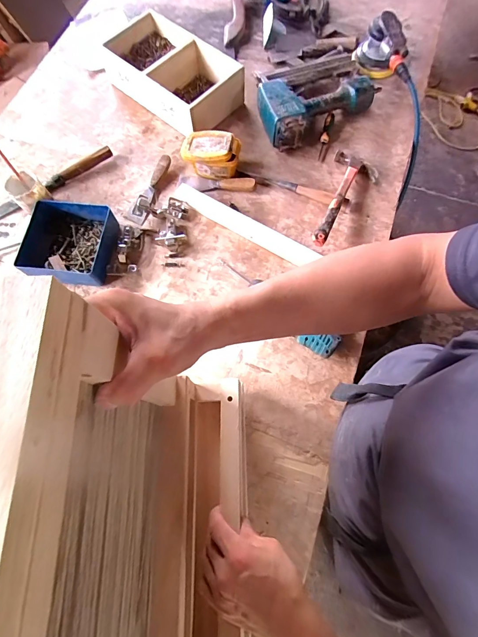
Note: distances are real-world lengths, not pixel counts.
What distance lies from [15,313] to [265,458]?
1.522ft

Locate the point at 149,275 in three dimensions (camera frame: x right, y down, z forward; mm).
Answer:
(-177, -85, 643)

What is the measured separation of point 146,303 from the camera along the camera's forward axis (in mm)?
249

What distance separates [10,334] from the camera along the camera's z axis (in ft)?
0.496

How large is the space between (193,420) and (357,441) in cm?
23.9

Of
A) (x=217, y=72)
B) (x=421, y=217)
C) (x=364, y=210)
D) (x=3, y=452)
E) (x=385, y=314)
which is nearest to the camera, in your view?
(x=3, y=452)

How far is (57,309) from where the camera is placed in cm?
16.3

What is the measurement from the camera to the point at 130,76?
0.746 m

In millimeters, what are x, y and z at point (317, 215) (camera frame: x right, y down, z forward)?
(164, -216, 683)

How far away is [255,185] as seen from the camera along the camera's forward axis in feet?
2.282

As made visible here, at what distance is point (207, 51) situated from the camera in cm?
74.5

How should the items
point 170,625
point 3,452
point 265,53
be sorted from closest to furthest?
point 3,452
point 170,625
point 265,53

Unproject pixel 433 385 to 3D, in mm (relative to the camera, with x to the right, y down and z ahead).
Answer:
(190, 66, 319)

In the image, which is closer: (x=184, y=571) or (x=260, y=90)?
(x=184, y=571)

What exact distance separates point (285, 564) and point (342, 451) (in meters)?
0.148

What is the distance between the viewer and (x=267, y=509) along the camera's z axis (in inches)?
19.82

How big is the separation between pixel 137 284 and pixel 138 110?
472 millimetres

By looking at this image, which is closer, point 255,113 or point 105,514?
point 105,514

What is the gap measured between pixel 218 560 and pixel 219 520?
38mm

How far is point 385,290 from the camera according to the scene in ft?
0.998

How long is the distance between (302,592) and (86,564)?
0.772ft

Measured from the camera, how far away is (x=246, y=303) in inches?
11.18

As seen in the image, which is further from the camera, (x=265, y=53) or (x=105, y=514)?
(x=265, y=53)
